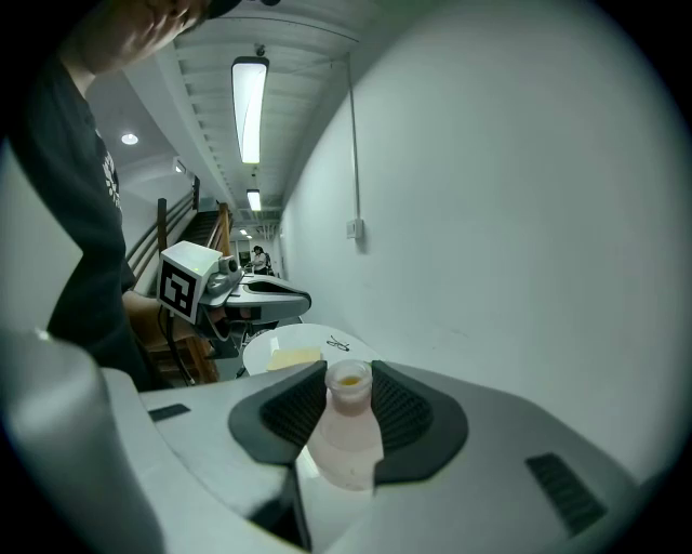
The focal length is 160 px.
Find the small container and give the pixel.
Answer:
[348, 432]

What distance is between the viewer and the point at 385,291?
648 mm

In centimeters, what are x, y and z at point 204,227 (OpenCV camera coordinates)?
(-270.2, -95.8, 245.5)

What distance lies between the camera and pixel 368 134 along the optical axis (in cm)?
59.8

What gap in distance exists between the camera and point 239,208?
11.723 ft

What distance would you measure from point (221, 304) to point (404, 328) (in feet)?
1.839

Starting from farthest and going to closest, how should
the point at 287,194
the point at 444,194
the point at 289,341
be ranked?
the point at 287,194
the point at 289,341
the point at 444,194

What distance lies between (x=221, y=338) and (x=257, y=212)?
4.554m

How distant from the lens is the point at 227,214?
280.6 centimetres

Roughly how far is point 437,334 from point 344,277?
629 millimetres

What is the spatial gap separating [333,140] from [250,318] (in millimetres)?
1205

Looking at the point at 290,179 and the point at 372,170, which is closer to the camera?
the point at 372,170

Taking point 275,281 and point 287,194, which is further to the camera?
point 287,194

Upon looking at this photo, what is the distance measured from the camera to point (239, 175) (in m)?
2.192

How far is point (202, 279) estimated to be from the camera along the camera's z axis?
153 millimetres

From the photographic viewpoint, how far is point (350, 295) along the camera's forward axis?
0.926 metres

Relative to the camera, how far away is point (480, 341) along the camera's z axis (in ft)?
1.060

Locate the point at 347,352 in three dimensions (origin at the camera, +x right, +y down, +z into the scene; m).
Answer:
(0.003, 0.368, 0.769)
